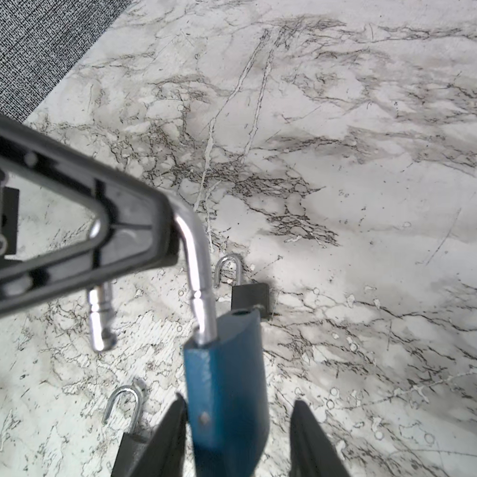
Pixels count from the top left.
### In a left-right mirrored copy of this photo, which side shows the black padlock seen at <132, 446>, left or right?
right

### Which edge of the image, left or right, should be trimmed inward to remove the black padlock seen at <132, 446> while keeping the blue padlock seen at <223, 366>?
left

